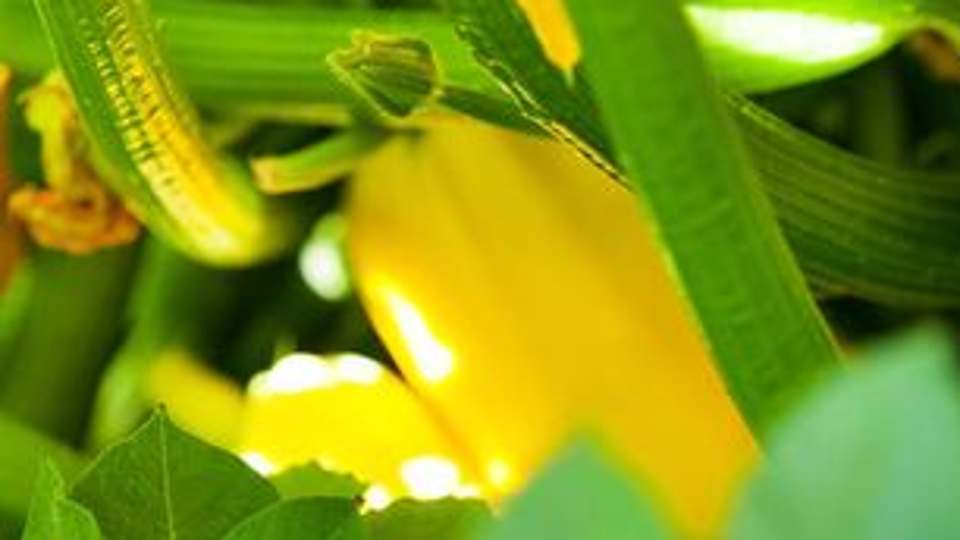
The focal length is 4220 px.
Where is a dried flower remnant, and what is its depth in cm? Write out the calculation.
Pixel: (67, 180)
Opposite edges: (39, 86), (89, 252)
Apparent size = sqrt((89 - 39)**2 + (252 - 86)**2) = 173 px
Real size ~ 4.8 cm
Depth = focal length * real size / apparent size = 4220 * 4.8 / 173 = 117.1 cm
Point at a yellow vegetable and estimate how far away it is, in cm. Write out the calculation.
Pixel: (541, 315)
Opposite edges: (374, 155), (729, 497)
Apparent size = sqrt((729 - 374)**2 + (497 - 155)**2) = 493 px
Real size ~ 13.3 cm
Depth = focal length * real size / apparent size = 4220 * 13.3 / 493 = 113.8 cm
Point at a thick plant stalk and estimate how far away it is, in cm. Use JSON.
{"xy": [663, 108], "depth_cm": 85.3}
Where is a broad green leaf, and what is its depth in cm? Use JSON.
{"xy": [858, 513], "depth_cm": 67.3}
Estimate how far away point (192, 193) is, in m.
1.128
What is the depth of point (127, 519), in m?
0.968
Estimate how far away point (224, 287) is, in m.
1.228
